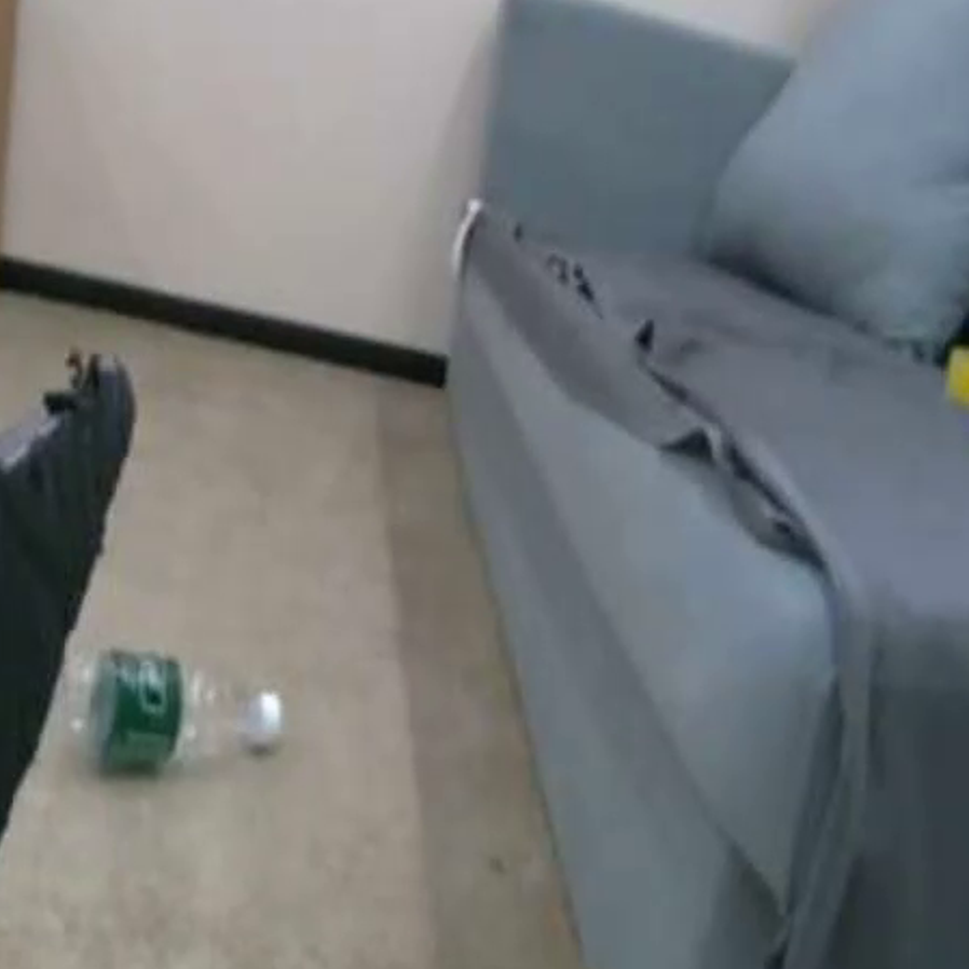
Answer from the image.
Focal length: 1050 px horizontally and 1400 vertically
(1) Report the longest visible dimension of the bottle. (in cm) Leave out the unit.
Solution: 15.8
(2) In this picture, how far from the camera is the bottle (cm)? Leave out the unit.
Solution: 79.2
